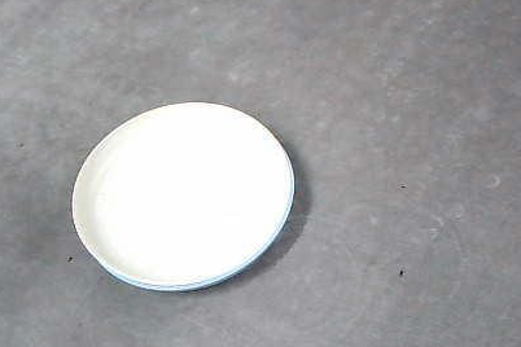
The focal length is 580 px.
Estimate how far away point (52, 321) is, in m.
0.523
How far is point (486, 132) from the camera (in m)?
0.526
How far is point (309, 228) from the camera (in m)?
0.513
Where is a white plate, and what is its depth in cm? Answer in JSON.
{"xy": [182, 198], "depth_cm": 54.4}
